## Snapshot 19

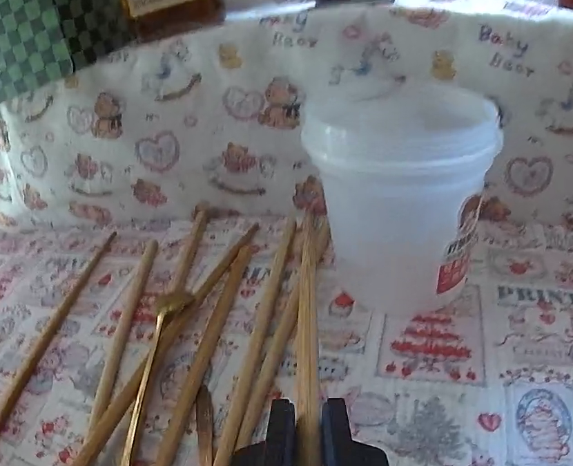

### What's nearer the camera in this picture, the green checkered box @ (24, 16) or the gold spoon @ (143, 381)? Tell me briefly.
Going with the gold spoon.

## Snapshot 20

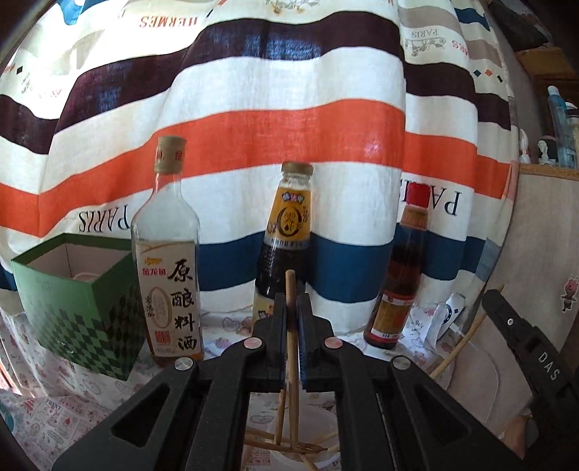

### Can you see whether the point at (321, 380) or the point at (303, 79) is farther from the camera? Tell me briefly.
The point at (303, 79).

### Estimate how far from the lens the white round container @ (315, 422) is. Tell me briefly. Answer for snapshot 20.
Looks like 22.2 centimeters.

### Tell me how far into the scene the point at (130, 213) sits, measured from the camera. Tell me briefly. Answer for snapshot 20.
Looks like 22.3 centimeters.

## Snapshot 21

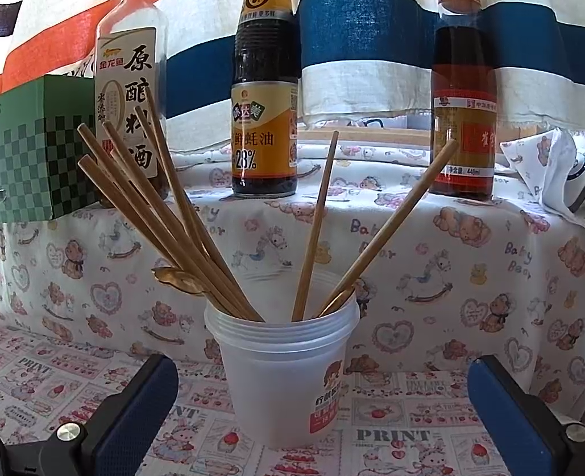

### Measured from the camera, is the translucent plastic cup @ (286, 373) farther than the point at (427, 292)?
No.

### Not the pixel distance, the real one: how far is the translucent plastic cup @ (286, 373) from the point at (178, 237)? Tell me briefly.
Somewhere around 9.6 centimeters.

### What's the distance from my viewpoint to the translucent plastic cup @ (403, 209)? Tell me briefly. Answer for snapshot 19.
Looks like 18.0 centimeters.

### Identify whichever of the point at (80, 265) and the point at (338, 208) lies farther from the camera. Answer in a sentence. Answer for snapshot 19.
The point at (80, 265) is the more distant one.

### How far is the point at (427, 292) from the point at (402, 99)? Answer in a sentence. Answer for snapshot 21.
I'd say 15.9 centimeters.

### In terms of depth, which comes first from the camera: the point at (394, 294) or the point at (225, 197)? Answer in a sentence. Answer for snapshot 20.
The point at (225, 197) is in front.

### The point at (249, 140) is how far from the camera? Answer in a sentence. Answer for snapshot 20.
That's 21.5 centimeters.

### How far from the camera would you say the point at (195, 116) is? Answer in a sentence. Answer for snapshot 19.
The camera is 28.9 centimeters from the point at (195, 116).

